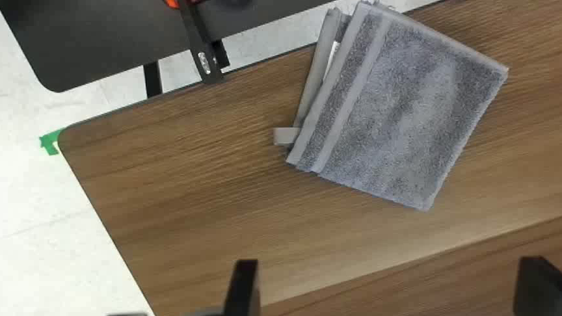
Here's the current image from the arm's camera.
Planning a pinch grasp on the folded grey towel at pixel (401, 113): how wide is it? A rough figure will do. About 0.17 m.
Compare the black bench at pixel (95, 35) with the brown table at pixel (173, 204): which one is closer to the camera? That's the black bench.
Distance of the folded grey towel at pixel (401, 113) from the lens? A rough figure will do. The camera is 0.49 m from the folded grey towel at pixel (401, 113).
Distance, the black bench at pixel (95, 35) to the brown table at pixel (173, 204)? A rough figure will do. I'd say 0.18 m.
